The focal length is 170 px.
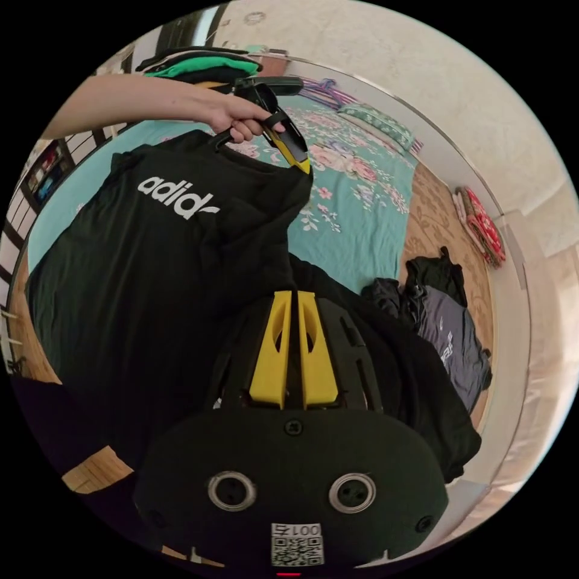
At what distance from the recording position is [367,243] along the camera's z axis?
14.67 inches

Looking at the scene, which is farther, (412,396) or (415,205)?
(415,205)

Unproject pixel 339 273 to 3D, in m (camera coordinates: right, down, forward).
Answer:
(0.097, -0.041, 0.326)

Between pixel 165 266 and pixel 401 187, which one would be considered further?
pixel 401 187

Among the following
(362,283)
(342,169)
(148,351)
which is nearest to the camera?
(148,351)

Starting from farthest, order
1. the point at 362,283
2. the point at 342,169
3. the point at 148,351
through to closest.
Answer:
the point at 342,169
the point at 362,283
the point at 148,351

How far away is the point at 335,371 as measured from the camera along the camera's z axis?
6.7 cm

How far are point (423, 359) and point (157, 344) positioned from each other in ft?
1.57

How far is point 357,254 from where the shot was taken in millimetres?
355

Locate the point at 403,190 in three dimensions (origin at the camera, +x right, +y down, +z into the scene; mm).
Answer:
(470, -431, 537)

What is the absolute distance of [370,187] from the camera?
1.505ft

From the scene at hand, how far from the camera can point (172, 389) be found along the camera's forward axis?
0.17 metres

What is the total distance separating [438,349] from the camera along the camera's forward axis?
0.33 meters

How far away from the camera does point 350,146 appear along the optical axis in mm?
545

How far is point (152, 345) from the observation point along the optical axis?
0.617ft

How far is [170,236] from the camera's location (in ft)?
0.79

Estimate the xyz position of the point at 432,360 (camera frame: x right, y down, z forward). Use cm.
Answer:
(32.2, 15.3, 28.6)

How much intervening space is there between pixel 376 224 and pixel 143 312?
545 mm

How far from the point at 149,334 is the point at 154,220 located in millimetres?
210

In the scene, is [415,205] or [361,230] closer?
[361,230]

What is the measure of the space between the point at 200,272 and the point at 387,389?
0.35m

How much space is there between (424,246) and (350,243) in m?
0.37

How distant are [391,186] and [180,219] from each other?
2.307 ft
